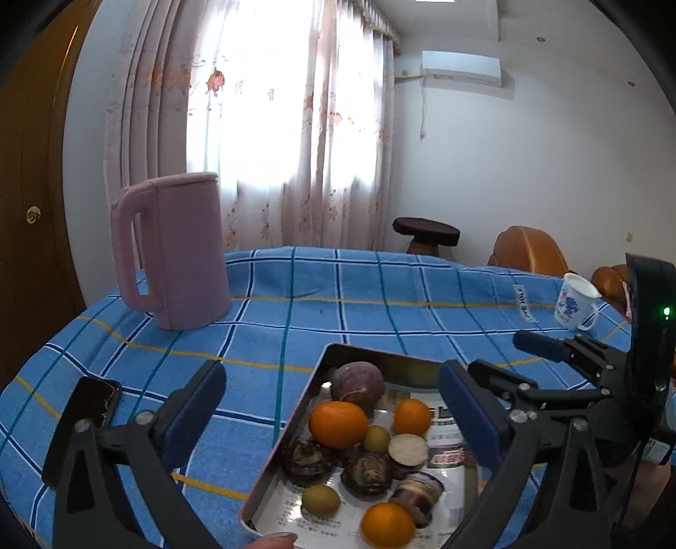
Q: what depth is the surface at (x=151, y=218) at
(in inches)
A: 10.1 inches
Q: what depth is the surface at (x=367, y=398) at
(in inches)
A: 8.2 inches
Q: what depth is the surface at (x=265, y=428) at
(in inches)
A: 8.1 inches
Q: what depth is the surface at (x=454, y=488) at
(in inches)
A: 5.8 inches
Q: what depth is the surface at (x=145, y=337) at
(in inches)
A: 11.6 inches
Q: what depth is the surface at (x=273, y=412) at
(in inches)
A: 8.8 inches
